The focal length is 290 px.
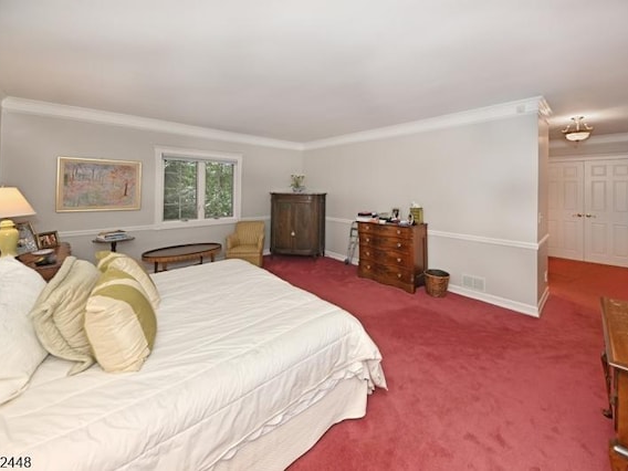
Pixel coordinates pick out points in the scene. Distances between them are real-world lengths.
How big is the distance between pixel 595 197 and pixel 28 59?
26.8 ft

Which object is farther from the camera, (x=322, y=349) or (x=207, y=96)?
(x=207, y=96)

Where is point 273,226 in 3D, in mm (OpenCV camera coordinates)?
(-756, -179, 5594)

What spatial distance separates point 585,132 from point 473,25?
2.96m

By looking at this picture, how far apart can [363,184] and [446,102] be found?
6.58ft

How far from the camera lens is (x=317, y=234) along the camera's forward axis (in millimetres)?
5552

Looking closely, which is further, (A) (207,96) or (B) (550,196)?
(B) (550,196)

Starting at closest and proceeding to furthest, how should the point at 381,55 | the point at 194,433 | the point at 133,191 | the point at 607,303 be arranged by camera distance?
1. the point at 194,433
2. the point at 607,303
3. the point at 381,55
4. the point at 133,191

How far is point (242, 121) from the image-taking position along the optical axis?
4301mm

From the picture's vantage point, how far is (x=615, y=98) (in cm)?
302

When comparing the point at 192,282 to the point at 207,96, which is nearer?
the point at 192,282

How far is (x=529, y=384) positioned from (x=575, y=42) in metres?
2.44

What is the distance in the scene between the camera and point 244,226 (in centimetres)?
515

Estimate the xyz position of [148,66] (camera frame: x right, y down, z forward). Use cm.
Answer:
(-141, -145, 256)

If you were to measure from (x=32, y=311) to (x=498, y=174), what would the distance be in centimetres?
412

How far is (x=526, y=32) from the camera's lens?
1.86 meters

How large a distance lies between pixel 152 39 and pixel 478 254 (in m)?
3.97

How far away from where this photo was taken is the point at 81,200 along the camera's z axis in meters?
3.98

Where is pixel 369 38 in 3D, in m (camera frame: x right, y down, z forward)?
(0.39, -1.36, 1.98)

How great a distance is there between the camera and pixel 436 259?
13.4ft

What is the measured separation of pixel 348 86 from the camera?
113 inches

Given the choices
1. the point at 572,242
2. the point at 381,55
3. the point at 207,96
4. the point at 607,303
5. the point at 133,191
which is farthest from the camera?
the point at 572,242

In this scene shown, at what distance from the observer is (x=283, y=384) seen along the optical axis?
1.38m
